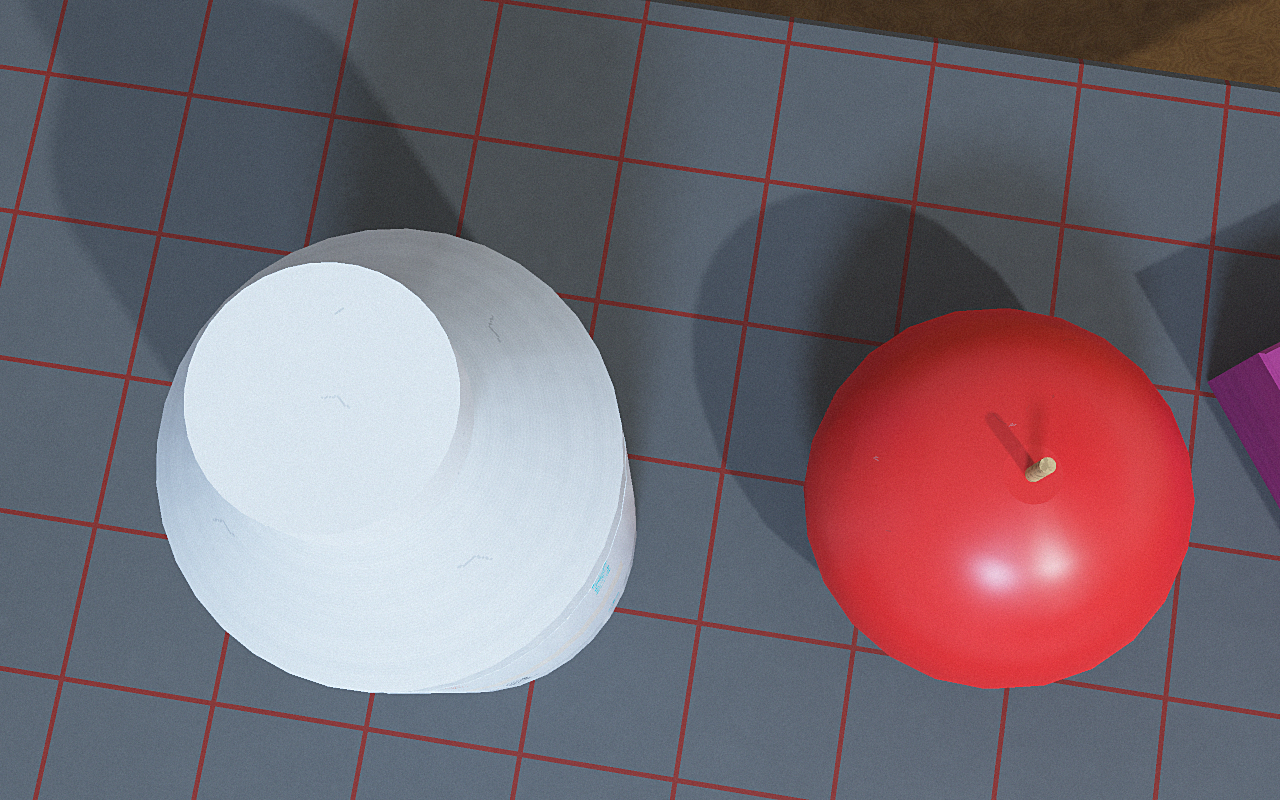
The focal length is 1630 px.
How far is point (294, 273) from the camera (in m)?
0.18
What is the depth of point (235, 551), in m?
0.20
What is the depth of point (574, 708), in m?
0.31
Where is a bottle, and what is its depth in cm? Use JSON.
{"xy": [399, 468], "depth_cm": 17.5}
